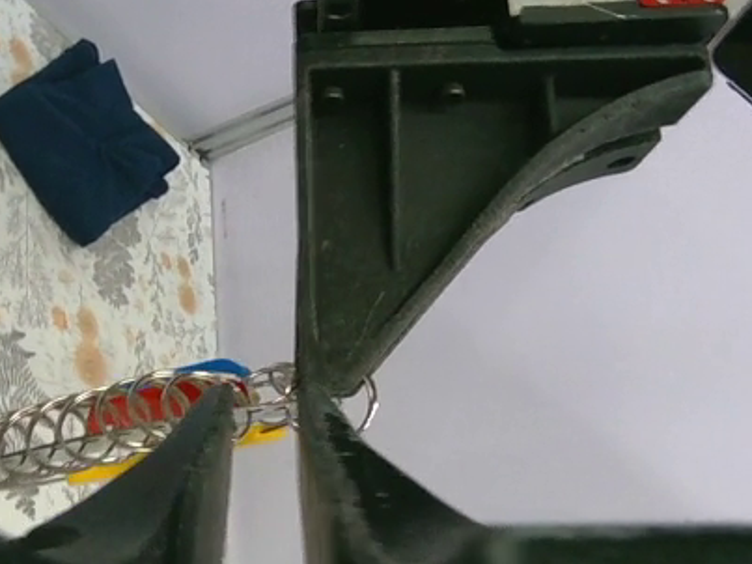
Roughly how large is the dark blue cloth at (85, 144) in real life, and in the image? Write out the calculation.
Actual span ≈ 16.5 cm
Edge pixels: (36, 72), (131, 211)
Apparent span = sqrt((131 - 36)^2 + (211 - 72)^2) = 168 px
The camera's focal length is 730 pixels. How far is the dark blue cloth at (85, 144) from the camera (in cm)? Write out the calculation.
Depth = focal length * actual span / apparent span = 730 * 16.5 / 168 = 71.7 cm
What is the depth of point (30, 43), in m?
0.747
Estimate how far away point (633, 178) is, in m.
0.778
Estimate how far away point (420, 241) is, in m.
0.180
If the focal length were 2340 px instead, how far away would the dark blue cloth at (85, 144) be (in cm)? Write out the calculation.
Depth = focal length * actual span / apparent span = 2340 * 16.5 / 168 = 229.8 cm
